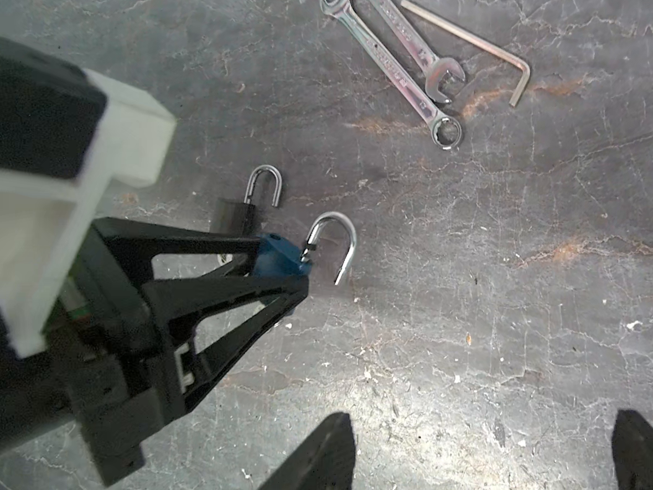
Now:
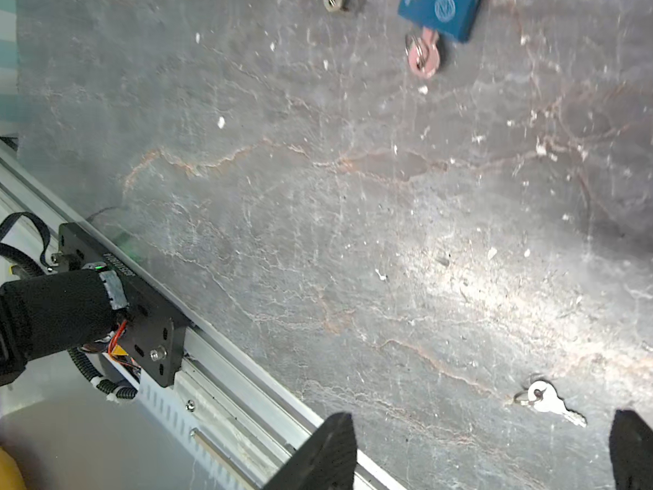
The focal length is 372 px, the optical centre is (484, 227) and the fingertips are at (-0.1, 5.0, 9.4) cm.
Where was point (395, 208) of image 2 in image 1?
[262, 415]
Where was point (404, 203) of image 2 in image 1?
[269, 412]
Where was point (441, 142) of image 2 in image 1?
[300, 364]
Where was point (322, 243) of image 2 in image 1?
[196, 445]
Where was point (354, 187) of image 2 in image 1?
[230, 397]
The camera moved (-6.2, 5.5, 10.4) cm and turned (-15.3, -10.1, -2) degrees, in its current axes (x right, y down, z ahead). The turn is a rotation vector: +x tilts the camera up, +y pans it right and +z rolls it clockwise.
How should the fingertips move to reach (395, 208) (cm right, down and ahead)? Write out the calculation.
Same point in image 1: (262, 415)
Lens distortion: small, but non-square pixels can throw off triangulation
Depth ≈ 21.5 cm
Right of the camera = (x - centre x) × depth / focal length = (395 - 484) × 21.5 / 372 = -5.1 cm
Down from the camera = (y - centre y) × depth / focal length = (208 - 227) × 21.5 / 372 = -1.1 cm
From the fingertips = (right, down, depth) - fingertips = (-5.1, -1.1, 21.5) - (-0.1, 5.0, 9.4) = (-5.0, -6.1, 12.1) cm
Is that point where the fingertips would close? no
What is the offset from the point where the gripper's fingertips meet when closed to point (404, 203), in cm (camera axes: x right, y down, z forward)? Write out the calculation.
Same point in image 1: (269, 412)
Lens distortion: small, but non-square pixels can throw off triangulation
Depth ≈ 21.2 cm
Right of the camera = (x - centre x) × depth / focal length = (404 - 484) × 21.2 / 372 = -4.6 cm
Down from the camera = (y - centre y) × depth / focal length = (203 - 227) × 21.2 / 372 = -1.4 cm
From the fingertips = (right, down, depth) - fingertips = (-4.6, -1.4, 21.2) - (-0.1, 5.0, 9.4) = (-4.5, -6.4, 11.8) cm
Is that point where the fingertips would close? no
